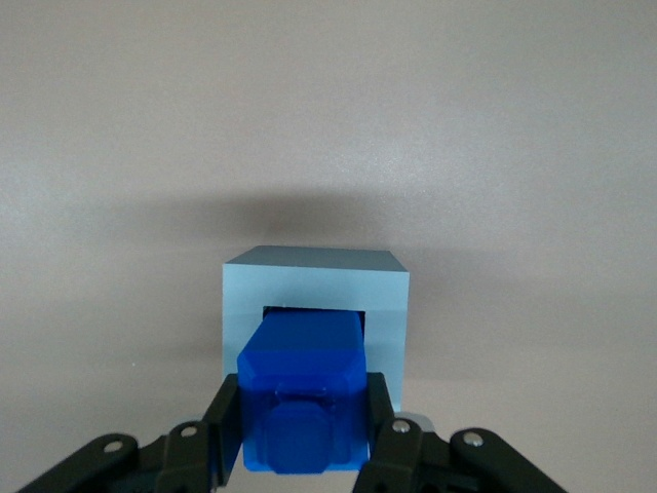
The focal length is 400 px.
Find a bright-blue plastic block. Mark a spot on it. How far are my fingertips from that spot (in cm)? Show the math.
Where the fingertips would meet: at (308, 383), depth ≈ 15.5 cm
Bright-blue plastic block: at (302, 374), depth ≈ 13.5 cm
Ahead = object depth - fingertip depth = 13.5 - 15.5 = -2.0 cm
Right of the fingertips ≈ -0.1 cm
Down from the fingertips ≈ -1.0 cm
Total distance = sqrt(ahead^2 + right^2 + down^2) = sqrt((-2.0)^2 + (-0.1)^2 + (-1.0)^2) = 2.2 cm
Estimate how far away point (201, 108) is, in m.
0.263
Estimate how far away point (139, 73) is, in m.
0.262
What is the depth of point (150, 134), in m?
0.265
